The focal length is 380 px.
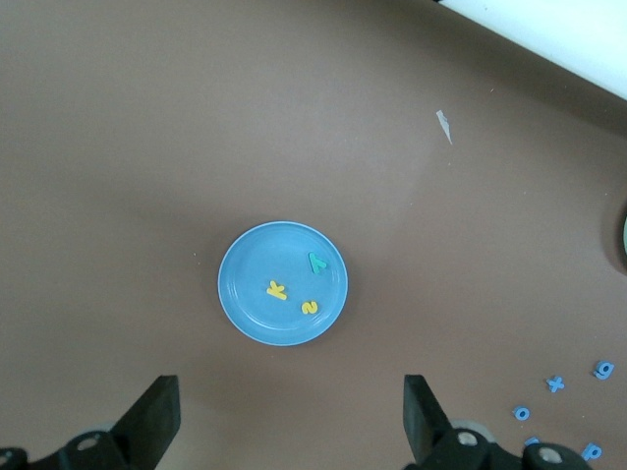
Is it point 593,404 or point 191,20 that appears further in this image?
point 593,404

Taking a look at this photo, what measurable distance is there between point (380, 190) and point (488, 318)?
0.289 m

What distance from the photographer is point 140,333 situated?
24.06 inches

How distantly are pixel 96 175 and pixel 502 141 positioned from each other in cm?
62.3

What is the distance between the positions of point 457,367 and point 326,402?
0.234 metres

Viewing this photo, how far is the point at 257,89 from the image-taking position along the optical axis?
56.0 cm

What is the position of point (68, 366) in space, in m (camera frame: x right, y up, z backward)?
(-0.398, -0.213, -0.613)

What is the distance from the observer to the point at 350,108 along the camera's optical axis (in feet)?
1.877

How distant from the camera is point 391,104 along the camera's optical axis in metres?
0.575

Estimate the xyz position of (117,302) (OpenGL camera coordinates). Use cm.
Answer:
(-31.0, -10.7, -60.1)

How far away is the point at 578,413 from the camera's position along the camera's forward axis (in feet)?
2.226

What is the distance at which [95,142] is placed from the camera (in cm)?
56.1

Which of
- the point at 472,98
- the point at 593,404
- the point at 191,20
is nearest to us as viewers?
the point at 191,20

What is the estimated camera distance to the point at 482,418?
2.198ft

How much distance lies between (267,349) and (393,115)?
422mm

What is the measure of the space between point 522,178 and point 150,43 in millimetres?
597

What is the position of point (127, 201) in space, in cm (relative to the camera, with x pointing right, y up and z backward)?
(-28.2, 5.1, -57.7)

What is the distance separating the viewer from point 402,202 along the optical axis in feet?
1.969

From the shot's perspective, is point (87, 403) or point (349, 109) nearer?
point (349, 109)

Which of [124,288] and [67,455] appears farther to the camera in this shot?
[124,288]

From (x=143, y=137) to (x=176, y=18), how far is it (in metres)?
0.173

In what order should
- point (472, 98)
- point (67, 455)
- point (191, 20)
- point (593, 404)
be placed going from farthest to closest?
point (593, 404), point (472, 98), point (191, 20), point (67, 455)

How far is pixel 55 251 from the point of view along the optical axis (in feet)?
1.912
